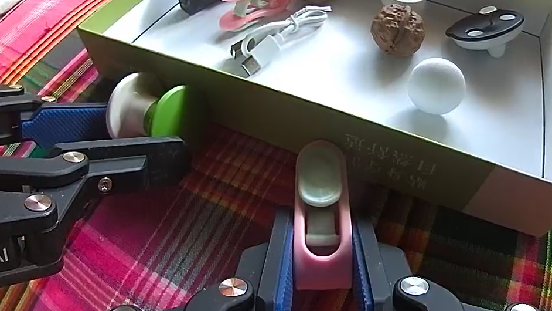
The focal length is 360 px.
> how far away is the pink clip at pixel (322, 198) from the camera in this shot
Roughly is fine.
0.11 m
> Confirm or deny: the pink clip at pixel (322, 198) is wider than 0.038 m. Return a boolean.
False
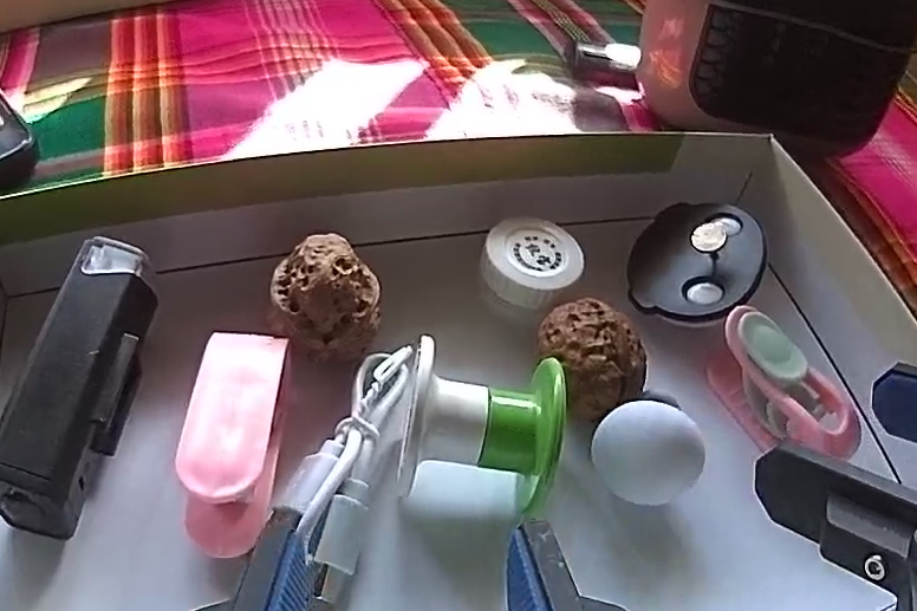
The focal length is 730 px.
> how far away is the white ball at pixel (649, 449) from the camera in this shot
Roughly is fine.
0.15 m
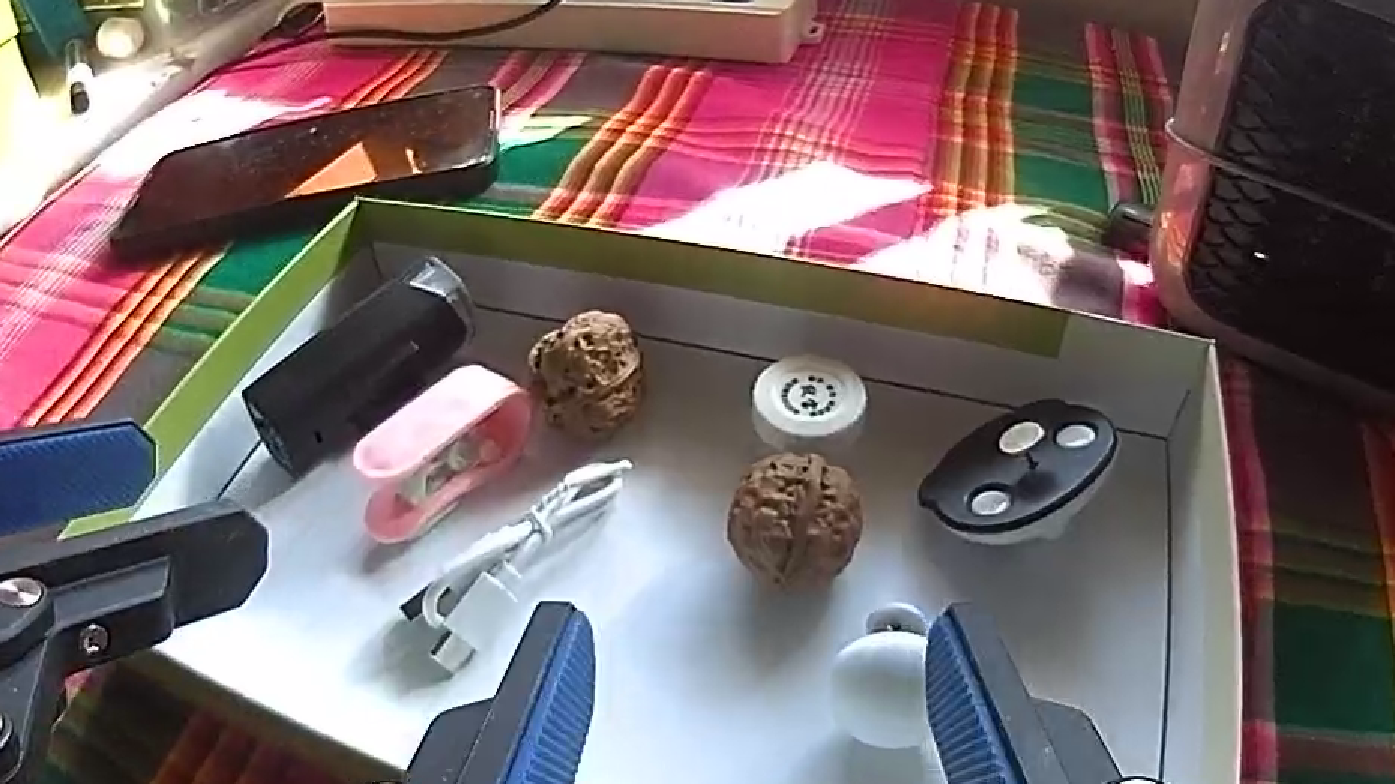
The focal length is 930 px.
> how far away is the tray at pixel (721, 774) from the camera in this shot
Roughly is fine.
0.17 m
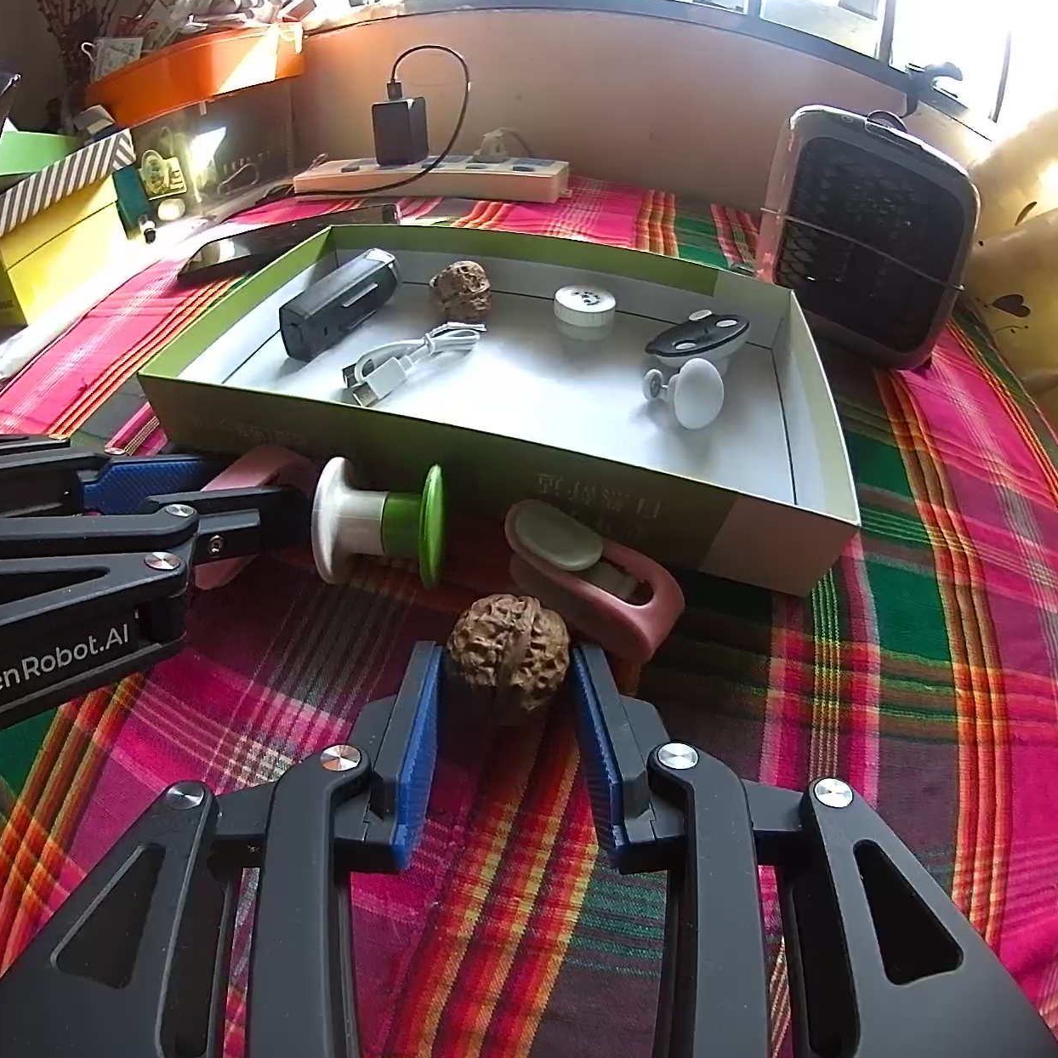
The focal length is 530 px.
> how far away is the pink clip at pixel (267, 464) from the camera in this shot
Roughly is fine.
0.14 m
